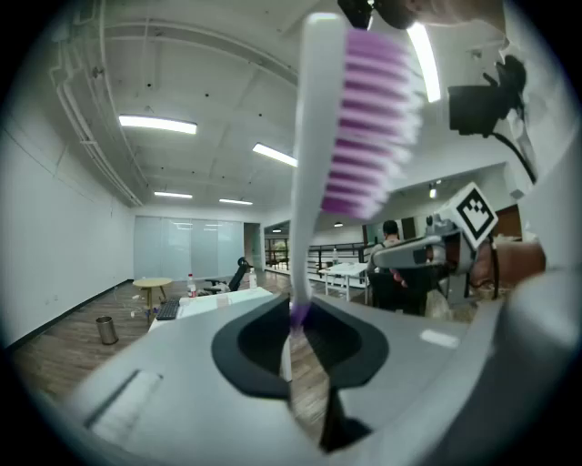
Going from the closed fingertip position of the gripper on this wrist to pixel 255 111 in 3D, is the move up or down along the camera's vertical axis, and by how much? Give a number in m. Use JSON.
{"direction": "up", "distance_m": 2.286}

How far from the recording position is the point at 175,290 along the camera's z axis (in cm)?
290.2

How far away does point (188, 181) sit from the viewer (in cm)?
394.3

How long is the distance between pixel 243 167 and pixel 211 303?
418.0 centimetres

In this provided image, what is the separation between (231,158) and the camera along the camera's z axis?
11.532 ft

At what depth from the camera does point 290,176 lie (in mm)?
4807

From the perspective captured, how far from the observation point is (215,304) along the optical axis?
86.7 cm

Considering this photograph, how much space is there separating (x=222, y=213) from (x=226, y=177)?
1.610m

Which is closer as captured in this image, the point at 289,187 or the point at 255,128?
the point at 255,128

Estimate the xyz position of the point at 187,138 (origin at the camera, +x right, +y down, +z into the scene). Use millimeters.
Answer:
(-2433, -2116, 2422)

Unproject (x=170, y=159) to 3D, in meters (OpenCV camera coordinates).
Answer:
(-3.492, -1.995, 2.949)

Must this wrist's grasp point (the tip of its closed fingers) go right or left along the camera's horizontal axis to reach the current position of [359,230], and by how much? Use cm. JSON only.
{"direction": "right", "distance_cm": 338.7}

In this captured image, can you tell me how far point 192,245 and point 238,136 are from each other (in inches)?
162.37

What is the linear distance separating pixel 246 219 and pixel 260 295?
5.404 metres

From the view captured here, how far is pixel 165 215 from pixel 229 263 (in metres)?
3.138

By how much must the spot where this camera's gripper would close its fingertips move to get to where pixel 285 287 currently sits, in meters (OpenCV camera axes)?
(-0.152, 1.570, 3.501)

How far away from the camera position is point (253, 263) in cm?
600.7

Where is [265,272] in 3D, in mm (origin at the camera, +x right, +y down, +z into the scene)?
(-1130, 1909, 5712)

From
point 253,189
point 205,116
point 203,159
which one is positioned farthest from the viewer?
point 253,189

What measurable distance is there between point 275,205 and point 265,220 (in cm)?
102.0

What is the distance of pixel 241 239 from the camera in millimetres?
5817

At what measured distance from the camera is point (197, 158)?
3225 millimetres

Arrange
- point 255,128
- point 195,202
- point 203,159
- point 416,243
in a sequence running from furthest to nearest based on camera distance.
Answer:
1. point 195,202
2. point 203,159
3. point 255,128
4. point 416,243

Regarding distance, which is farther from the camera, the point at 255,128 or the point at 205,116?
the point at 255,128

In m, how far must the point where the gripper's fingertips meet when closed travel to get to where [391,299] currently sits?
1.342

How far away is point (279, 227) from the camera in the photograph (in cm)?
578.9
